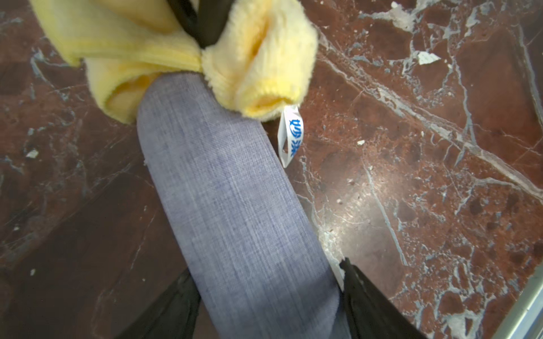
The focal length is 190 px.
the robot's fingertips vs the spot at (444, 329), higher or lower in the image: higher
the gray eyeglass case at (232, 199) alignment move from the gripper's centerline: left 0.016 metres, up 0.042 metres
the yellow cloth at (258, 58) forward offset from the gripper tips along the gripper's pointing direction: 0.011 metres
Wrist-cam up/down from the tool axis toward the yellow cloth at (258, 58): up
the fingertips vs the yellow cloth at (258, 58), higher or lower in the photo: lower
